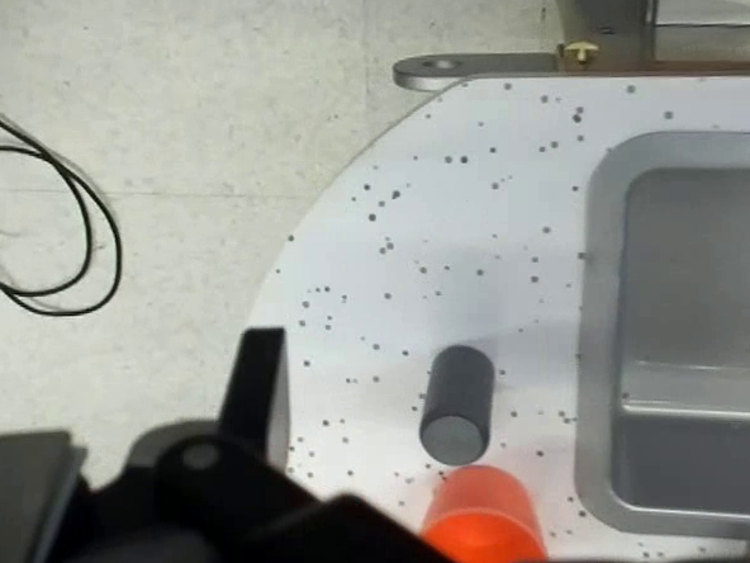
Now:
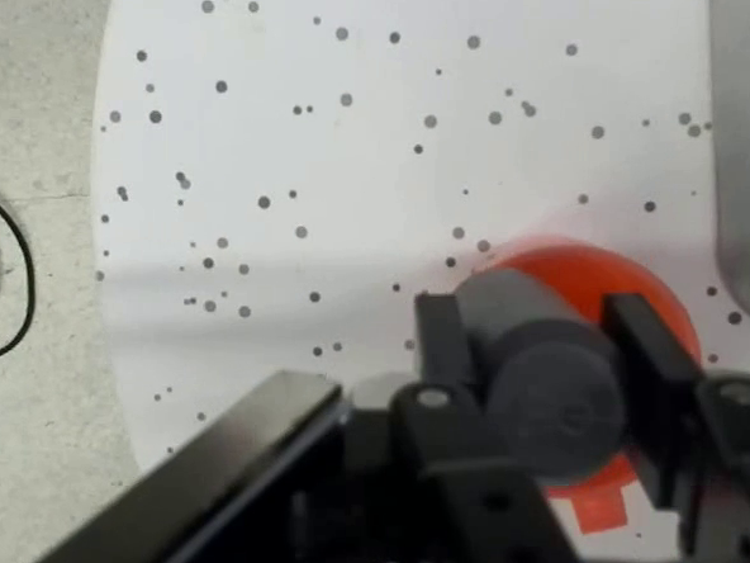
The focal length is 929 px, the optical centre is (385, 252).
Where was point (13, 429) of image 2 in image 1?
[98, 368]
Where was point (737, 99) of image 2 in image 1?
[590, 413]
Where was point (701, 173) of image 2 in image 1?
[569, 440]
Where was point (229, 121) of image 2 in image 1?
[310, 378]
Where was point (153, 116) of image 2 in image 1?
hidden
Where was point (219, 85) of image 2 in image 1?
[306, 360]
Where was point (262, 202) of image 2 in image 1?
[325, 421]
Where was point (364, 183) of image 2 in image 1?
[383, 419]
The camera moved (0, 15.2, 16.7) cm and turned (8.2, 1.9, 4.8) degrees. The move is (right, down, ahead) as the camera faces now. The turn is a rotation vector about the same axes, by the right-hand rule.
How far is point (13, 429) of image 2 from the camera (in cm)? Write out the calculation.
Match in image 1: (98, 368)
Lens distortion: small
With the camera's turn undone = (98, 368) rotated by (-8.2, -1.9, -4.8) degrees = (71, 535)
Parallax in y = 535 - 429 = 106 px
Pixels from centre = 535 - 252 = 283 px
Depth = (focal length * move down - pixels from centre * move ahead) / parallax = (929 * 15.2 - 283 * 16.7) / 106 = (14120.8 - 4726.1) / 106 = 9394.7 / 106 = 88.6 cm
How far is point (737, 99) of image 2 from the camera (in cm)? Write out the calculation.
Match in image 1: (590, 413)
Lens distortion: small
With the camera's turn undone = (590, 413) rotated by (-8.2, -1.9, -4.8) degrees = (583, 535)
Parallax in y = 535 - 99 = 436 px
Pixels from centre = 535 - 252 = 283 px
Depth = (focal length * move down - pixels from centre * move ahead) / parallax = (929 * 15.2 - 283 * 16.7) / 436 = (14120.8 - 4726.1) / 436 = 9394.7 / 436 = 21.5 cm
